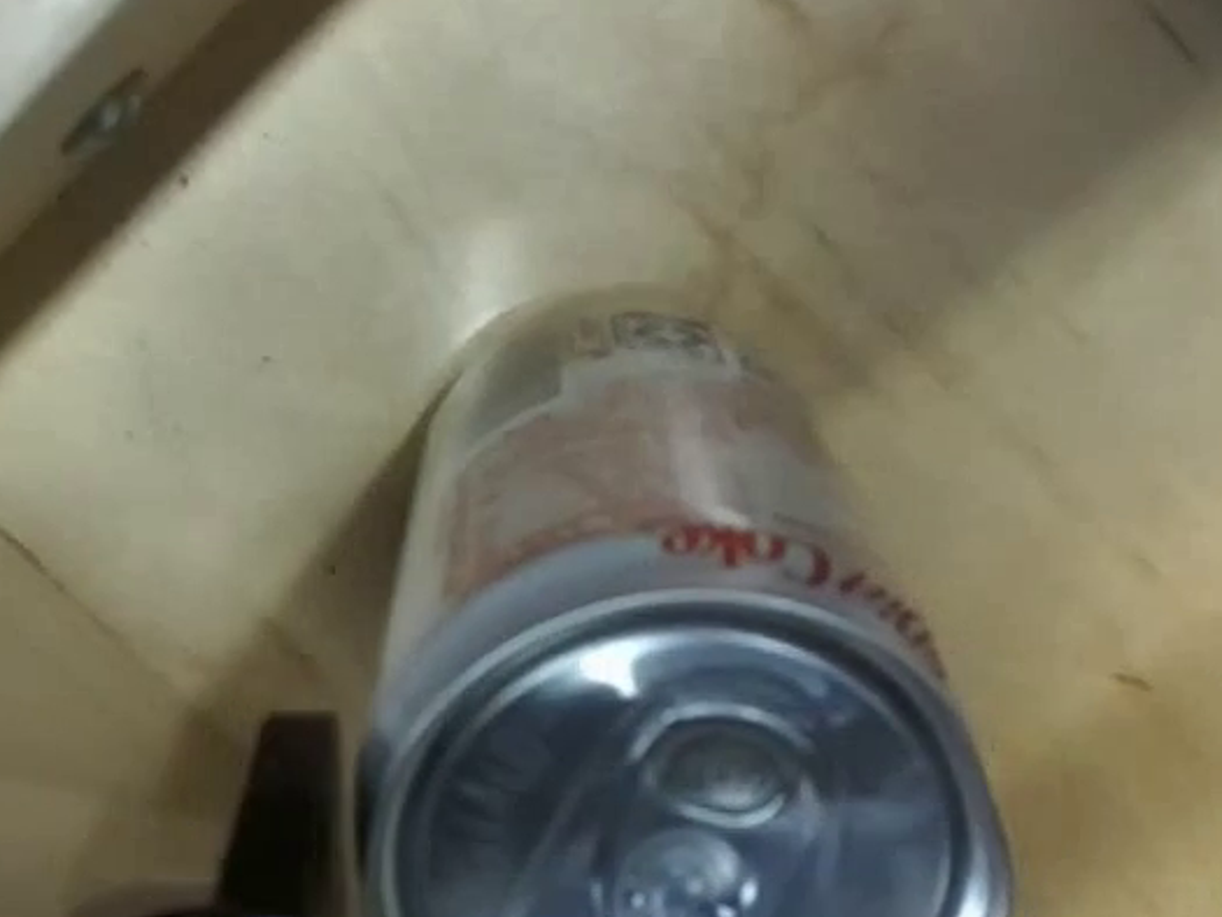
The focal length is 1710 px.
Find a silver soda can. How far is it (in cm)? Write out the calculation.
Pixel: (678, 799)
Edge pixels: (364, 834), (921, 622)
Apparent span = √((921 − 364)² + (834 − 622)²) = 596 px
Physical span ≈ 5.2 cm
Distance from the camera = focal length × physical span ÷ apparent span = 1710 × 5.2 ÷ 596 = 14.9 cm
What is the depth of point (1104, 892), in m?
0.257
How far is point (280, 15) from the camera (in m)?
0.212
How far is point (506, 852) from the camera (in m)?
0.149
